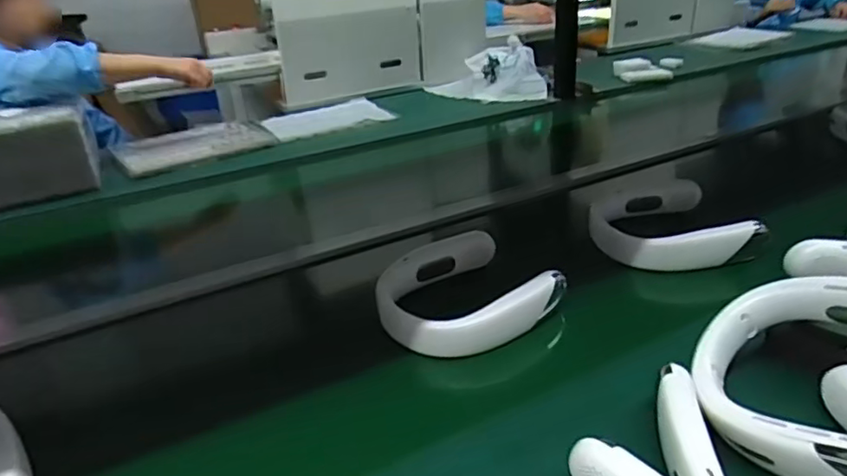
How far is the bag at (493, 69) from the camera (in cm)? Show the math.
Opposite edges: (437, 95), (530, 48)
True size ≈ 29.7 cm
Size in the image = √((530 - 437)² + (95 - 48)²) = 104 px
Focal length ≈ 600 px
Depth = focal length · true size / size in the image = 600 · 29.7 / 104 = 171.3 cm
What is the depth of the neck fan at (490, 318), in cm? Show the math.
Opposite edges: (383, 328), (562, 273)
True size ≈ 22.7 cm
Size in the image = √((562 - 383)² + (328 - 273)²) = 187 px
Depth = focal length · true size / size in the image = 600 · 22.7 / 187 = 72.8 cm
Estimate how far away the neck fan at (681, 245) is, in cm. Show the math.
Opposite edges: (588, 228), (767, 228)
True size ≈ 25.5 cm
Size in the image = 767 - 588 = 179 px
Depth = focal length · true size / size in the image = 600 · 25.5 / 179 = 85.5 cm
